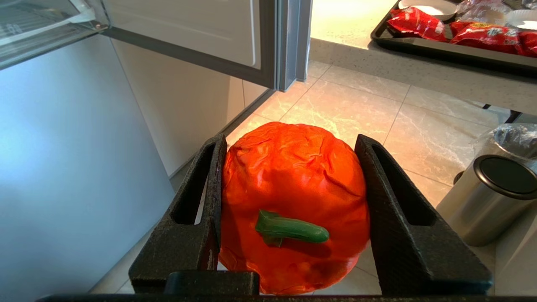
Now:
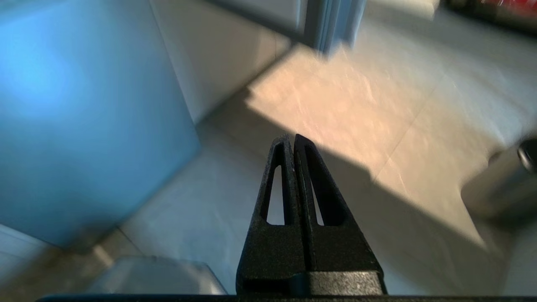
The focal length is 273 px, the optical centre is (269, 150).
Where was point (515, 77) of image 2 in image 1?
[461, 110]
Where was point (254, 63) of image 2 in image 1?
[226, 112]
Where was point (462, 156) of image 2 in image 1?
[430, 183]
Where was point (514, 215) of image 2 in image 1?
[488, 233]
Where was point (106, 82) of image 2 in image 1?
[77, 136]
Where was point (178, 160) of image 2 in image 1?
[153, 214]
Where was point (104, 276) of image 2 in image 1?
out of view
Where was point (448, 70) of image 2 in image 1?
[403, 108]
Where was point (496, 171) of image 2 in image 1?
[461, 192]
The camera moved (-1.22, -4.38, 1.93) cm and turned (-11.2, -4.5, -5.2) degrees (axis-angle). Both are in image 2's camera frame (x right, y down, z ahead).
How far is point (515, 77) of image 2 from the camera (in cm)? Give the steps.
Match in image 1: (461, 110)
Lens distortion: small
Without the rotation = (461, 110) rotated by (11.2, 4.5, 5.2) degrees = (511, 70)
Parallax in y = 70 − 77 = -7 px, too small to triangulate
Depth by eye ≈ 157.2 cm
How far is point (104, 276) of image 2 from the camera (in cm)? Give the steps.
Match in image 1: out of view, so can't triangulate
Depth by eye ≈ 99.7 cm
